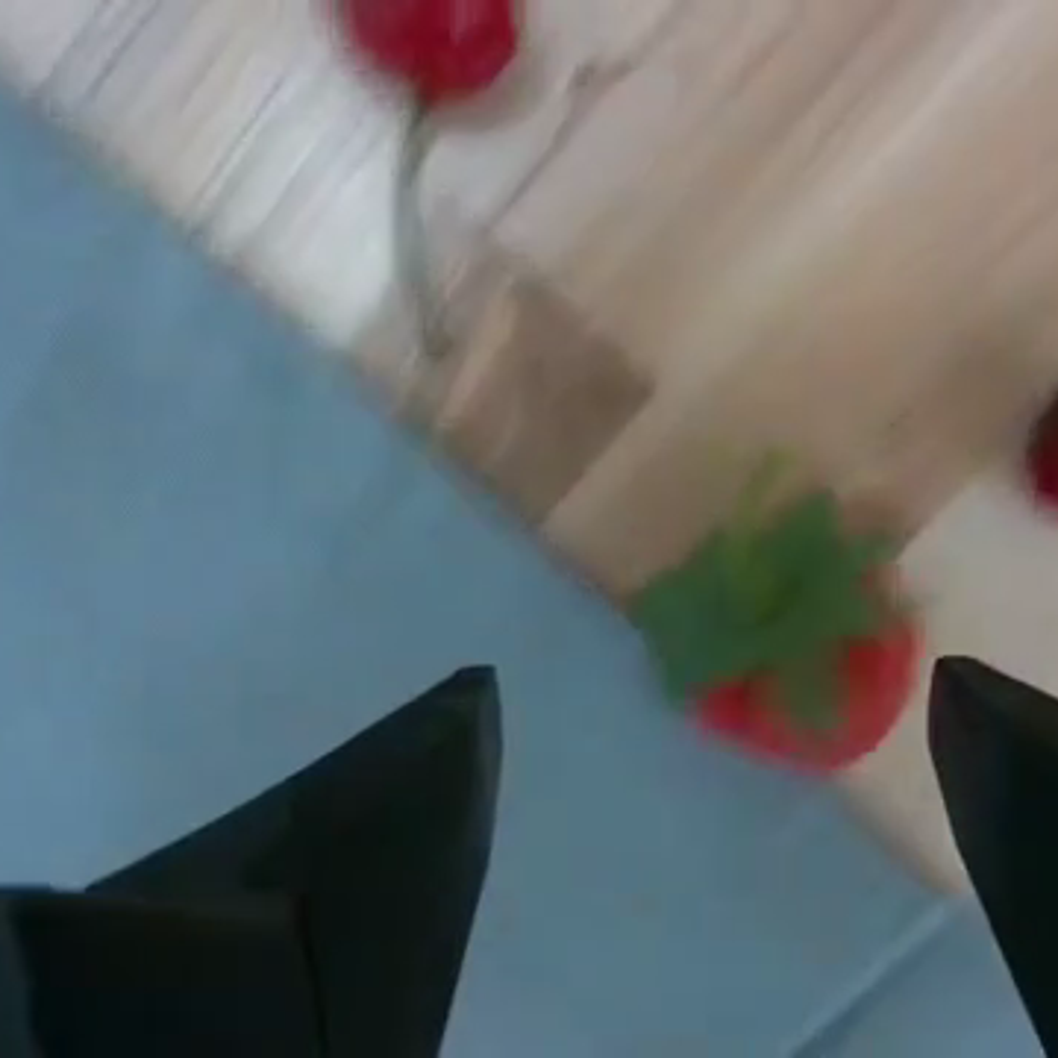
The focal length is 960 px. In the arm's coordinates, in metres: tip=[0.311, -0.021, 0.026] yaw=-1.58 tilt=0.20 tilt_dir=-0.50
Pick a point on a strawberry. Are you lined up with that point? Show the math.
Strawberry: pixel (786, 653)
Spot straight below the gripper: (674, 631)
Error right in the image ≈ 0.015 m
Error up in the image ≈ -0.002 m
Image right, in the arm's axes = (cos(yaw), sin(yaw)) = (cos(-1.58), sin(-1.58)) = (-0.009, -1.000)
Image up, in the arm's axes = (-sin(yaw), cos(yaw)) = (1.000, -0.009)
Move = error right × image right + error up × image up = 0.015 × (-0.009, -1.000) + (-0.002) × (1.000, -0.009) = (-0.002, -0.015) m
Goal = tip + move = (0.311, -0.021) + (-0.002, -0.015) = (0.309, -0.036) m
Distance to move = √((-0.002)² + (-0.015)²) = 0.015 m
Lined up (within 0.02 m)? 0.015 < 0.02, so yes
